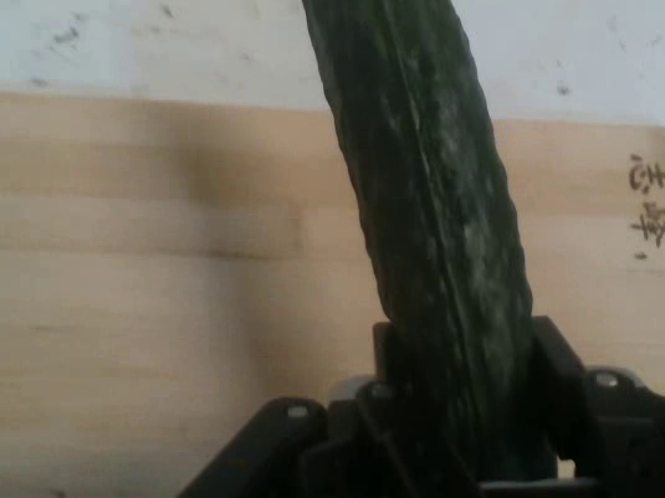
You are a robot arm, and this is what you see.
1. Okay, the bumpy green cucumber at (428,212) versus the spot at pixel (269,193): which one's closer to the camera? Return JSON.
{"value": "bumpy green cucumber at (428,212)"}
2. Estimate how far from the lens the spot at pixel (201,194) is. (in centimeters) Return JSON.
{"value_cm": 30.1}
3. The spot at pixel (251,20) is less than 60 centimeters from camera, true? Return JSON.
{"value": true}
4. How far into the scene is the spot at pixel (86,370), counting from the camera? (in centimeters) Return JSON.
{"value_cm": 28.1}
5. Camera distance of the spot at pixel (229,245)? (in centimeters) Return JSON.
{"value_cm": 29.7}
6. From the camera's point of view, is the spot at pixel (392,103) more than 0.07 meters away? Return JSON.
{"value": true}
